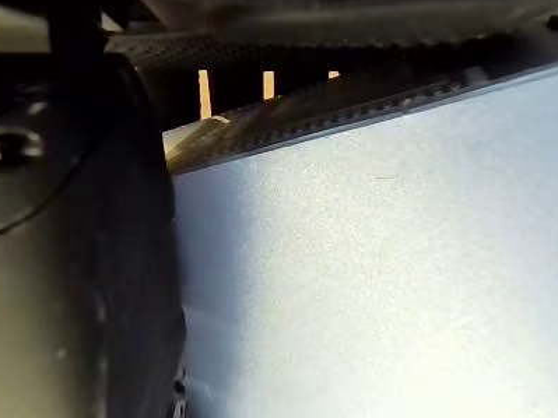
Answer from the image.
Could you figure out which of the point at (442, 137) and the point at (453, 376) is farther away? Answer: The point at (453, 376)
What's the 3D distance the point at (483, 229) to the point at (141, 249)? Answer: Approx. 0.054 metres
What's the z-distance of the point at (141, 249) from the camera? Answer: Approx. 0.063 metres
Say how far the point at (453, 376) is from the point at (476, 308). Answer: Approx. 0.017 metres
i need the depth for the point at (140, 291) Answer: Approx. 0.064 metres
